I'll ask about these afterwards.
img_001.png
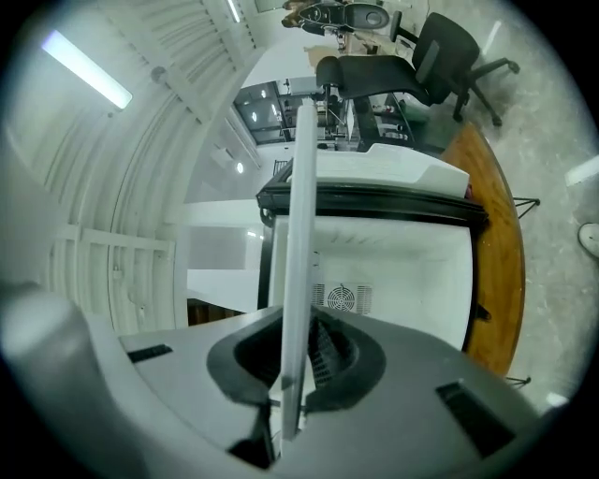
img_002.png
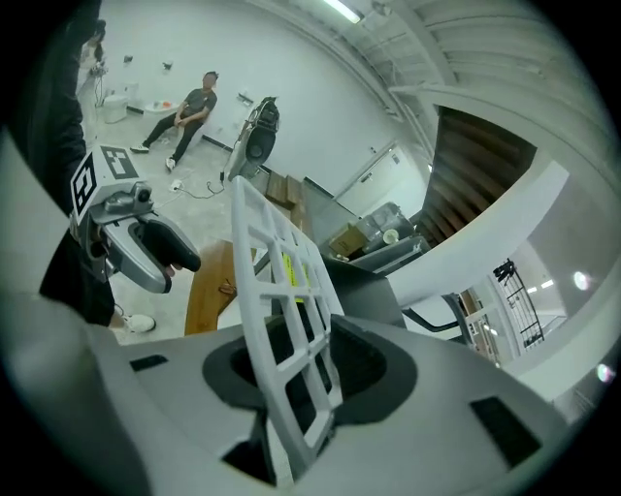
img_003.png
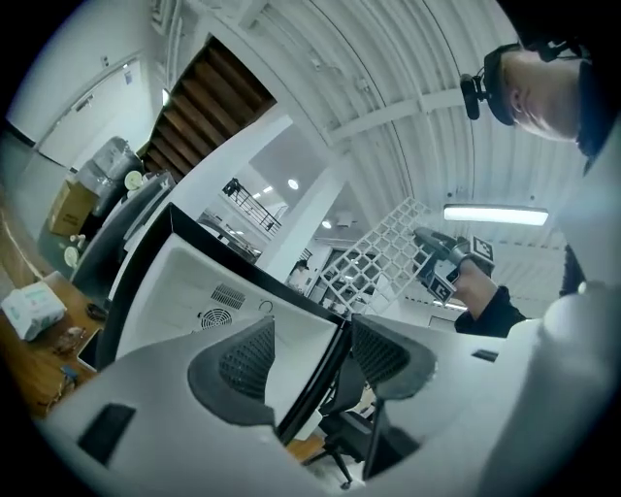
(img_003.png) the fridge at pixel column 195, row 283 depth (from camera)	0.291 m
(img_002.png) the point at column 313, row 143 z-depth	2.641 m
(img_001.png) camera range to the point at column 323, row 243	0.415 m
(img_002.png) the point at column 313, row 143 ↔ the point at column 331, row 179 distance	0.936 m
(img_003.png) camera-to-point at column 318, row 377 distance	0.307 m
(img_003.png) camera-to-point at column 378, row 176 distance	1.758 m
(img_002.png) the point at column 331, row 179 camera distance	3.299 m
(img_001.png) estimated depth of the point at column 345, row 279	0.424 m
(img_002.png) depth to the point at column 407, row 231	1.985 m
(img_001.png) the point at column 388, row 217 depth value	0.238 m
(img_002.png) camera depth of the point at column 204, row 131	2.077 m
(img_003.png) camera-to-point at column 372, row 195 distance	2.094 m
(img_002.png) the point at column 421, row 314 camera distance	1.000 m
